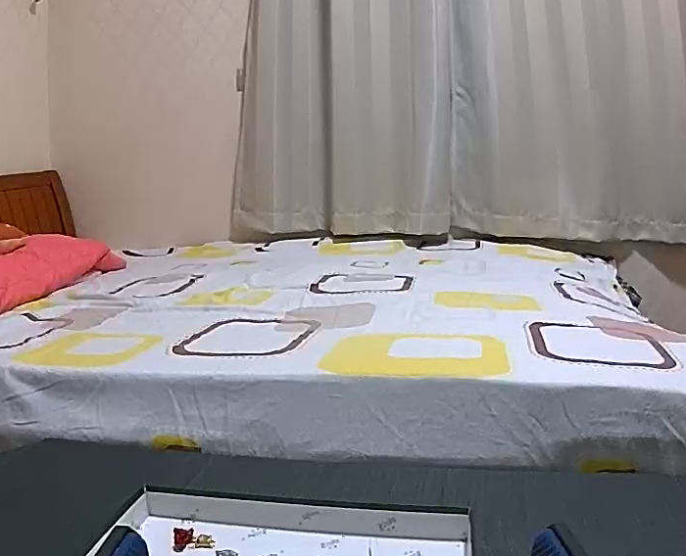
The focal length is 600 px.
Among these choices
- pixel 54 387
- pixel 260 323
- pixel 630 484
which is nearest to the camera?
pixel 630 484

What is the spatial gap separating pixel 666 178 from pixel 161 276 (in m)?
1.70

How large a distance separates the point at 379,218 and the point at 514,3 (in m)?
0.91

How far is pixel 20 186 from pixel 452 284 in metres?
1.78

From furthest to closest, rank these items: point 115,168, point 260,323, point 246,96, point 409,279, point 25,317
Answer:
point 115,168 > point 246,96 > point 409,279 > point 25,317 > point 260,323

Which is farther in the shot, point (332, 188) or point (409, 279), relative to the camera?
point (332, 188)

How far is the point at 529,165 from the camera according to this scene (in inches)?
77.61

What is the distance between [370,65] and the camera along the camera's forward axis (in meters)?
2.02

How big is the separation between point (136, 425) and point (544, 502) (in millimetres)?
567

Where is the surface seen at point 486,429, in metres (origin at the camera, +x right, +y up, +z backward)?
(0.177, -0.182, -0.710)

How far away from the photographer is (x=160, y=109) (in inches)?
90.68

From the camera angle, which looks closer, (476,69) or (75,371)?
(75,371)

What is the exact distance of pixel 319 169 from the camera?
2.16 m

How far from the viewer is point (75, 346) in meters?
1.01

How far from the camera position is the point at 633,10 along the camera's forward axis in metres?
1.80

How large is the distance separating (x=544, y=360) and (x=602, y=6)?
161.9cm

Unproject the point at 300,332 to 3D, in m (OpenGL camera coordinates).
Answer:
(-0.072, -0.092, -1.022)

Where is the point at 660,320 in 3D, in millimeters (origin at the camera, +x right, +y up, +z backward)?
(1170, -120, -2018)

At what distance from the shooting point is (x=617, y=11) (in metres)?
1.82

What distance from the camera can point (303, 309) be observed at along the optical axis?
3.934ft

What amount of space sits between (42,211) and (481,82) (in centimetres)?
177.3

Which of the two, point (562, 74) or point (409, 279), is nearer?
point (409, 279)

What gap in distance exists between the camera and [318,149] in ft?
7.04
